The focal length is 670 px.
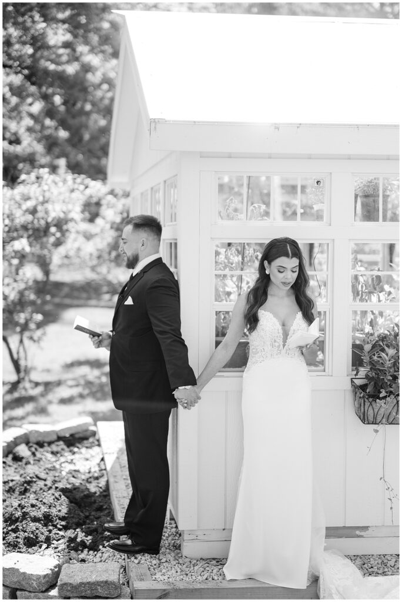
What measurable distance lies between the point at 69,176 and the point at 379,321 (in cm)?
685

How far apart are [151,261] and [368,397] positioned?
5.28 ft

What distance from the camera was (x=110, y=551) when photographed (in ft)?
14.9

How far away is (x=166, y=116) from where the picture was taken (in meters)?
3.93

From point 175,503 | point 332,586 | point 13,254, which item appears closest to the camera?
point 332,586

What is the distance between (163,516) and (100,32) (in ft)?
42.6

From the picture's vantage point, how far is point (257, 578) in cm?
391

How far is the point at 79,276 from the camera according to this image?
18.0 metres

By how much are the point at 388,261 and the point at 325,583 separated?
2.13m

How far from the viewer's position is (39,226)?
32.0ft

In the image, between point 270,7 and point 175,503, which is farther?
point 270,7

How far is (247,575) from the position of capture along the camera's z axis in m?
3.94

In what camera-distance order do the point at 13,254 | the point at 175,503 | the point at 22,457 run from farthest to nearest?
the point at 13,254 > the point at 22,457 > the point at 175,503

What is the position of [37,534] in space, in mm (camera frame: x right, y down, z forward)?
(-1143, 1633, 4727)

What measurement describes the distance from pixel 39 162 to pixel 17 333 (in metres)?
6.18

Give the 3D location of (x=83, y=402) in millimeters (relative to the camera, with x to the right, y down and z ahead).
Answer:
(-1847, 1597, 10625)

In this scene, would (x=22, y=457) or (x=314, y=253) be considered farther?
(x=22, y=457)

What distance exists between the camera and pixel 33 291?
1052cm

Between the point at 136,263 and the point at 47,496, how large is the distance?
2.24 meters

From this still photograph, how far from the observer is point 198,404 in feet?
14.0

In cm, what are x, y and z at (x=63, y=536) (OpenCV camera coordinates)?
(-97, 167, 478)

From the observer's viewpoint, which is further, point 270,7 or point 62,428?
point 270,7

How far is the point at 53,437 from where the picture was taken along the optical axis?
7.09 metres
